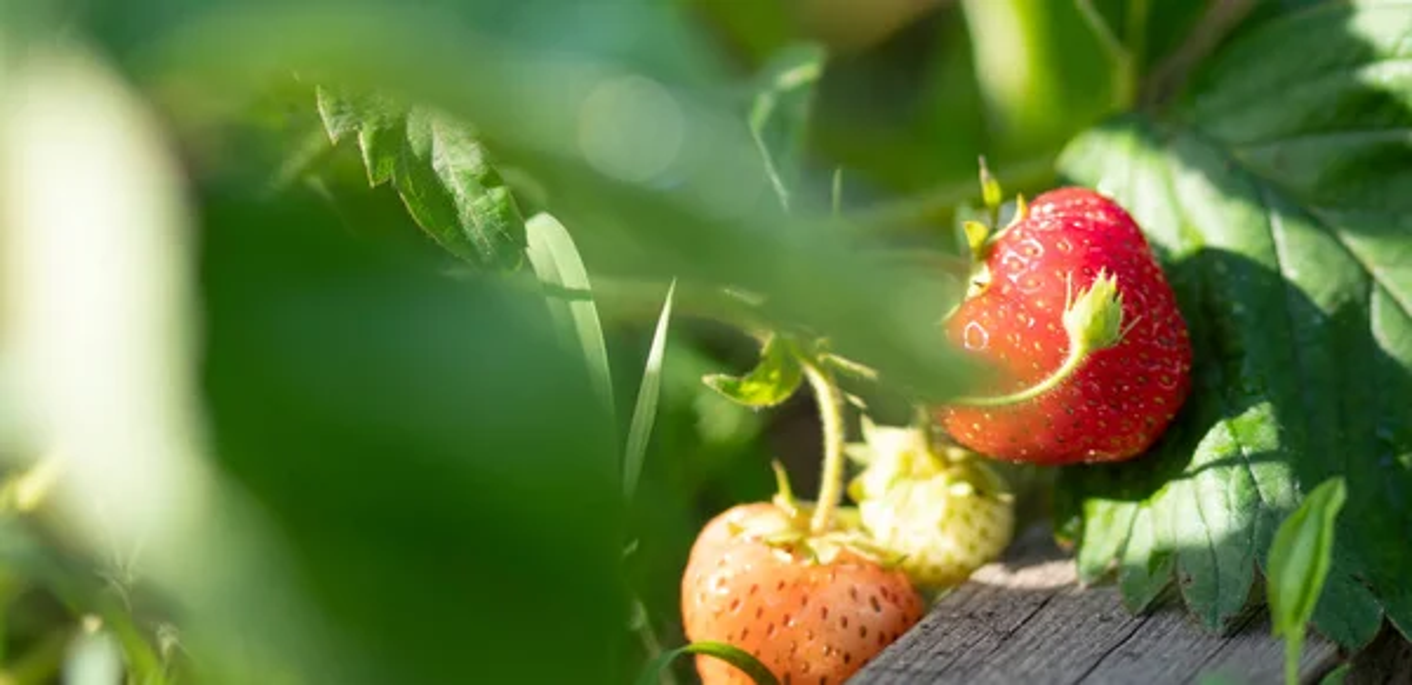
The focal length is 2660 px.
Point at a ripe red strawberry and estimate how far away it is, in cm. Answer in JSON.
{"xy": [1043, 337], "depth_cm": 30.8}
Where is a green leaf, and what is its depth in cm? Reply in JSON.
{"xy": [645, 401], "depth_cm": 29.1}
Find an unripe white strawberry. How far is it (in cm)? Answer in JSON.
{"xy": [930, 504], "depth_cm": 32.5}
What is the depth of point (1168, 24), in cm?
39.0
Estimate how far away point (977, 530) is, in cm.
32.7
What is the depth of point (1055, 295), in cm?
30.9
